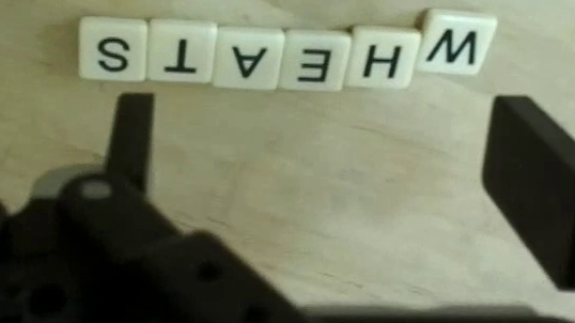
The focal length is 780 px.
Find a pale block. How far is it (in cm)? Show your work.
Position in the image: (250, 48)
Opposite edges: (216, 56), (281, 60)
Size in pixels = sqrt((281 - 216)^2 + (60 - 56)^2) = 65 px
Real size: about 1.8 cm
Distance from the camera = focal length * real size / size in pixels = 780 * 1.8 / 65 = 21.6 cm
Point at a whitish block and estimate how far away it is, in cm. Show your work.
Position in the image: (112, 37)
Opposite edges: (79, 49), (146, 49)
Size in pixels = 146 - 79 = 67 px
Real size: about 1.9 cm
Distance from the camera = focal length * real size / size in pixels = 780 * 1.9 / 67 = 22.1 cm
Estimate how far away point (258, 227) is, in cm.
26.0
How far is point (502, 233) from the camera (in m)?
0.264
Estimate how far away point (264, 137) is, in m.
0.239
